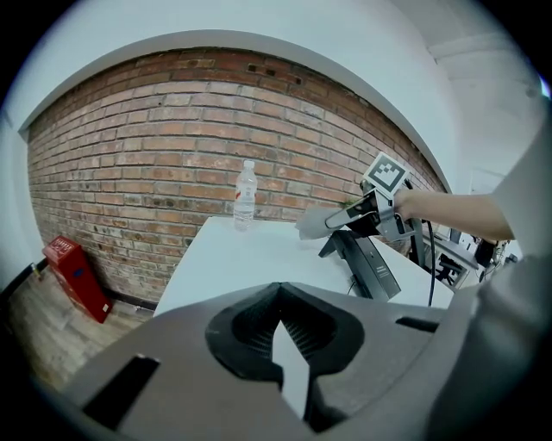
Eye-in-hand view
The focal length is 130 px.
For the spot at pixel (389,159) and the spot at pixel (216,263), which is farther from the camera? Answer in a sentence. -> I think the spot at pixel (216,263).
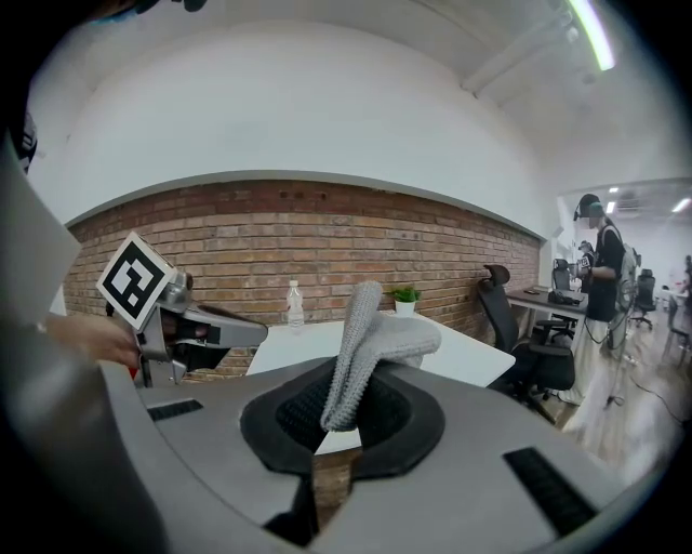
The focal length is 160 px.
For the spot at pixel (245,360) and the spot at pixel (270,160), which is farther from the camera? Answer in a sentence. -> I think the spot at pixel (245,360).
